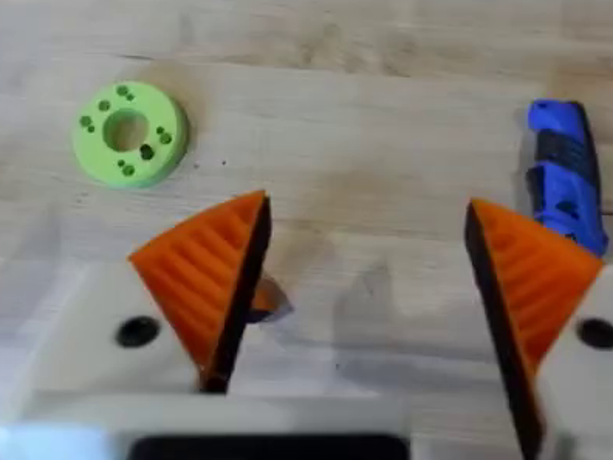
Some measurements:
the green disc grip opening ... 8.8 cm
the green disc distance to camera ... 48.1 cm
